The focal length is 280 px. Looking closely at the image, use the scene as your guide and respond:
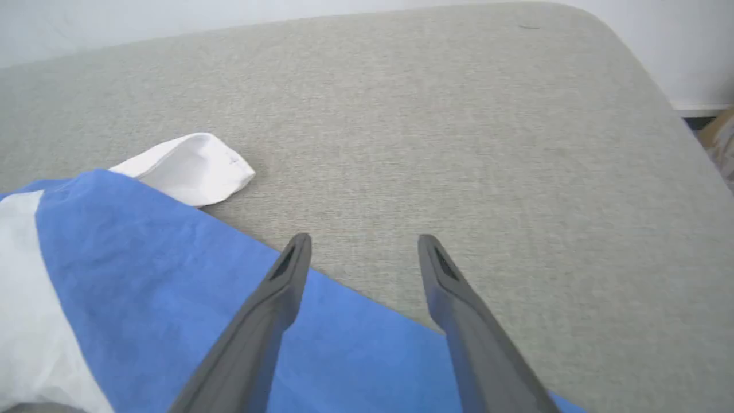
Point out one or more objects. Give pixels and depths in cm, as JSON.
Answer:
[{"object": "blue cloth", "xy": [172, 275], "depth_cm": 15.0}]

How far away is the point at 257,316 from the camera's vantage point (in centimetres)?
7.3

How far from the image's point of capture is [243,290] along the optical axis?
0.151m

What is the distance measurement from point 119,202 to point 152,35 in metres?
0.496

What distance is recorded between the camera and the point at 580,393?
5.23 inches

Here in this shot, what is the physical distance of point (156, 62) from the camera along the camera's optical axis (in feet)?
0.984

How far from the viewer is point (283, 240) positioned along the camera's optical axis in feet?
0.588

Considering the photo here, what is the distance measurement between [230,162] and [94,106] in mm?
204

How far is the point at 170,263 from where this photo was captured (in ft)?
0.502

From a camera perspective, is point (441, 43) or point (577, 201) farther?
point (441, 43)

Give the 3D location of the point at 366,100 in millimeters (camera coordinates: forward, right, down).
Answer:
(236, 1, -88)

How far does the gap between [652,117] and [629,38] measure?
1.282 ft

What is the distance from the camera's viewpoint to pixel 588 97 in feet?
0.757

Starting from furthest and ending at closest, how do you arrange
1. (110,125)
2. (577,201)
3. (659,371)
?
(110,125) → (577,201) → (659,371)

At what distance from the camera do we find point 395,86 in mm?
243

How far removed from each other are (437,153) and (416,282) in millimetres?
95

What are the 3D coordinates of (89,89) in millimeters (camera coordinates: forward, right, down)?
(283, -290, -122)

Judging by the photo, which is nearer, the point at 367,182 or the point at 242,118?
the point at 367,182
